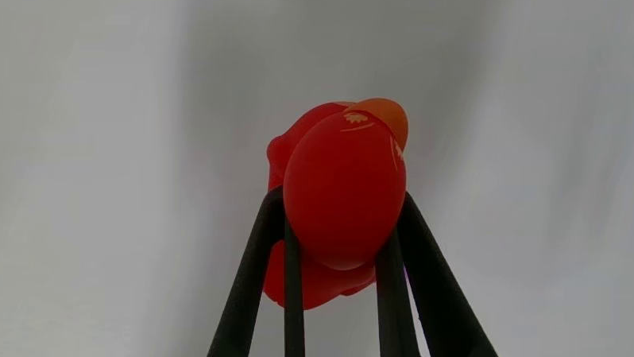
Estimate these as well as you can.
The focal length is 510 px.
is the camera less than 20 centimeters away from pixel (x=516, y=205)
No.

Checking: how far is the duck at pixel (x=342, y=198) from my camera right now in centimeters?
10.8 centimeters.

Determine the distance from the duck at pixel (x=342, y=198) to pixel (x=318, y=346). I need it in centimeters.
12.9 centimeters.

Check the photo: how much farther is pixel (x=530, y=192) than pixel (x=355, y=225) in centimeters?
14.6 centimeters.

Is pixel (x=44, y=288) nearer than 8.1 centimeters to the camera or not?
No.

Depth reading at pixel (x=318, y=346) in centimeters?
21.7 centimeters.

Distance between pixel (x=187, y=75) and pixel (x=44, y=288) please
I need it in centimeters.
10.1 centimeters.

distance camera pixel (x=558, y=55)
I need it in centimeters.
26.3 centimeters.

